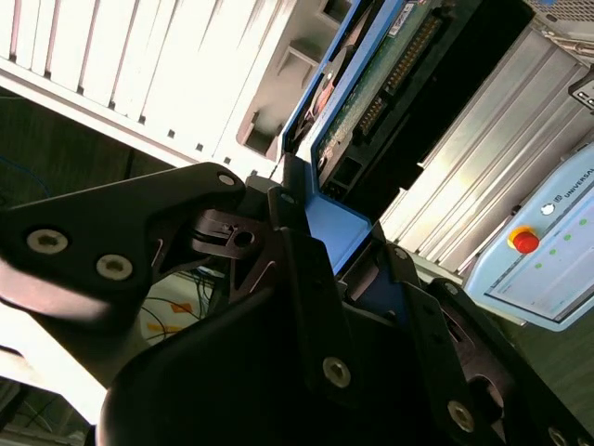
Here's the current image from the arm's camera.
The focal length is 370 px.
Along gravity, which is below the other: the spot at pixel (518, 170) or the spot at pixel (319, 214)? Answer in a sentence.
The one that's lower is the spot at pixel (518, 170).
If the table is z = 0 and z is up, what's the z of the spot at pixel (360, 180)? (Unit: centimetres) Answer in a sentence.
The spot at pixel (360, 180) is 34.4 centimeters above the table.
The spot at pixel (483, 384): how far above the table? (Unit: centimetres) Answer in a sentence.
Relative to the table, the height of the spot at pixel (483, 384) is 40.0 centimeters.
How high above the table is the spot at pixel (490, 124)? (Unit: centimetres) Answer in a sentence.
The spot at pixel (490, 124) is 0.0 centimeters above the table.
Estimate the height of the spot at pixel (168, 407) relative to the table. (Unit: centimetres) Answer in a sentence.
Relative to the table, the height of the spot at pixel (168, 407) is 43.3 centimeters.
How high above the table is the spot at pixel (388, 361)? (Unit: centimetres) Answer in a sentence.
Relative to the table, the height of the spot at pixel (388, 361) is 40.9 centimeters.
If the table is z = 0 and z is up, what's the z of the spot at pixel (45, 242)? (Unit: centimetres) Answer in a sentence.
Measured up from the table, the spot at pixel (45, 242) is at 41.0 centimeters.
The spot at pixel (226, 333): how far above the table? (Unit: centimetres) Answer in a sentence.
Relative to the table, the height of the spot at pixel (226, 333) is 41.6 centimeters.
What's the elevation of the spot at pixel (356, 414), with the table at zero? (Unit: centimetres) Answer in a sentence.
Relative to the table, the height of the spot at pixel (356, 414) is 42.6 centimeters.
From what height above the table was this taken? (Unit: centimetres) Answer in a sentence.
The camera is 46.4 centimeters above the table.
